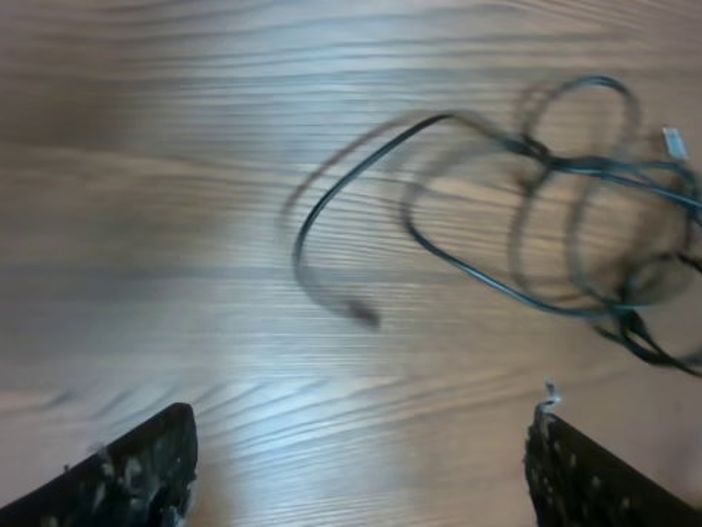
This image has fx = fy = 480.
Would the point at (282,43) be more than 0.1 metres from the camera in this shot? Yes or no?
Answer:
Yes.
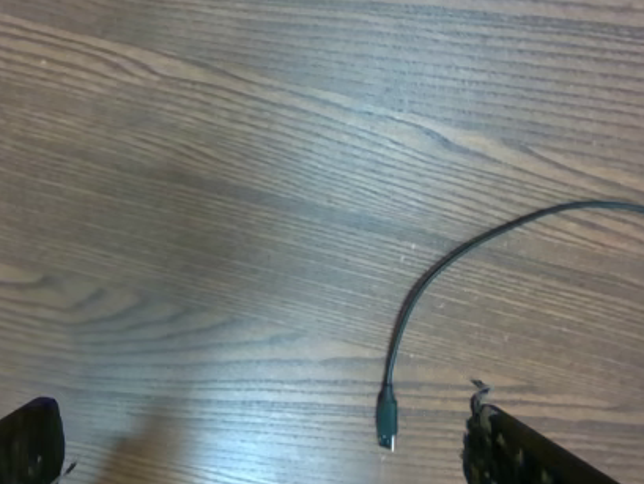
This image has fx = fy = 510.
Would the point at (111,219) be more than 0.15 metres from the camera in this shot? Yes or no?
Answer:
Yes.
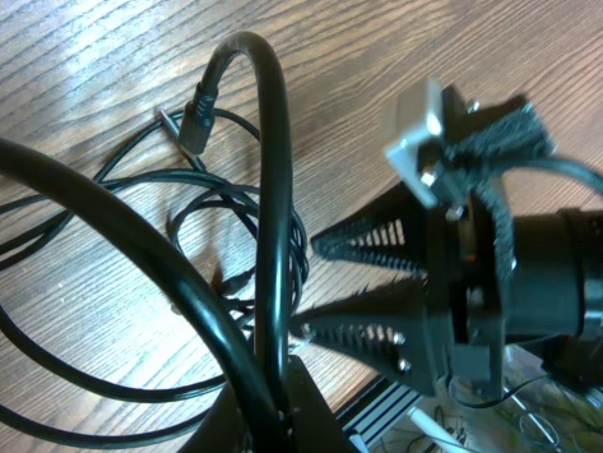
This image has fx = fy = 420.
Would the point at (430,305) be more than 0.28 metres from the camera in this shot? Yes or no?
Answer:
No.
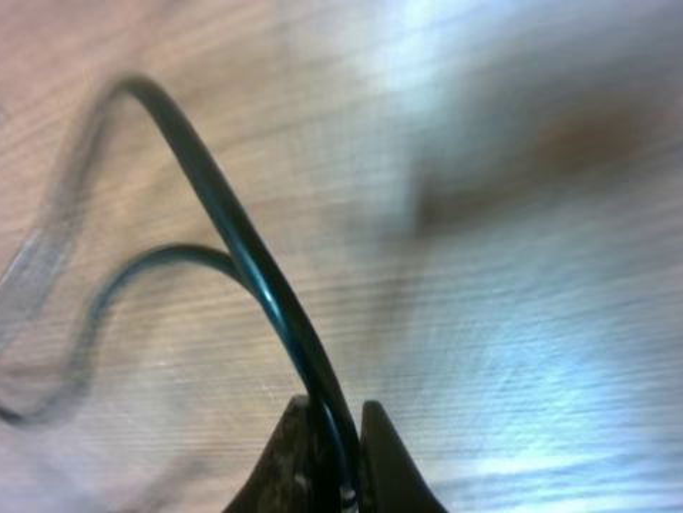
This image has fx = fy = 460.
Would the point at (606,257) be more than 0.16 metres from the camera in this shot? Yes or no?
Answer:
No.
